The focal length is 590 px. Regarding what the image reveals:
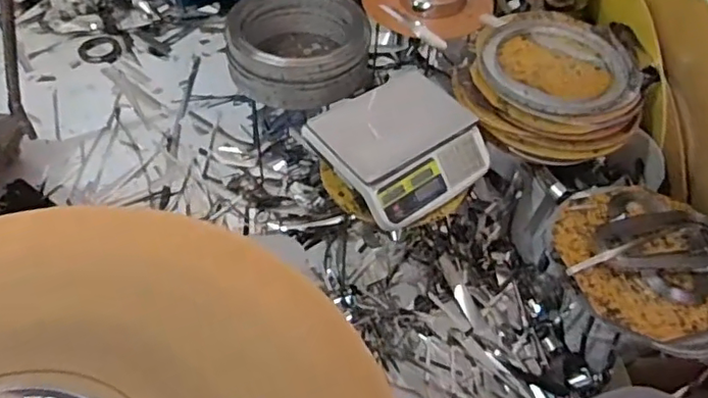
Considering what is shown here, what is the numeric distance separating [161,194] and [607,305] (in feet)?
4.303

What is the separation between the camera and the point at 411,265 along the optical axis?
1710 millimetres

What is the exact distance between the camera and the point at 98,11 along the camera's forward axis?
2.426m

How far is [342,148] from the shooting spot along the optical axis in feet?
4.080

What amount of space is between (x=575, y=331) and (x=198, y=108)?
1433 millimetres

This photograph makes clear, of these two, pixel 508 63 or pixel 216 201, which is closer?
pixel 508 63

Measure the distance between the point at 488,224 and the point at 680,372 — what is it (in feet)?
2.174

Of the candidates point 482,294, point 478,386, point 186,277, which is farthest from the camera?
point 482,294

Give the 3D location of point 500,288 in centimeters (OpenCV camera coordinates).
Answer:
(41.7, 25.3, 166.8)

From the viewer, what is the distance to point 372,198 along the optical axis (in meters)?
1.248

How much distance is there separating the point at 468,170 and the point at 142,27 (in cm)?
162.4

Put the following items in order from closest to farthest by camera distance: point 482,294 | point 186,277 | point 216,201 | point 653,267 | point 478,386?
point 186,277, point 653,267, point 478,386, point 482,294, point 216,201

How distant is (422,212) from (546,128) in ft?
1.285

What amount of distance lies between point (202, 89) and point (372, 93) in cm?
96.5

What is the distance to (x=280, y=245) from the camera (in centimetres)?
90.7

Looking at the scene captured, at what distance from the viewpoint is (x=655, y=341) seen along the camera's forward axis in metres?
1.122

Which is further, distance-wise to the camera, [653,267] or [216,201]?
[216,201]

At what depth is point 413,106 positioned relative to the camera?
136.1 cm

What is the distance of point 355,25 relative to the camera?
158.5 centimetres

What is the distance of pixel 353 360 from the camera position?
697 millimetres

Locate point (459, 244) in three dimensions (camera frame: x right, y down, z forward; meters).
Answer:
(0.312, 0.133, 1.727)

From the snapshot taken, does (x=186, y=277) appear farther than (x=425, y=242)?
No

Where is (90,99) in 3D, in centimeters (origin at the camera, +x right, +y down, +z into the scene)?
(-92.8, -35.1, 208.0)
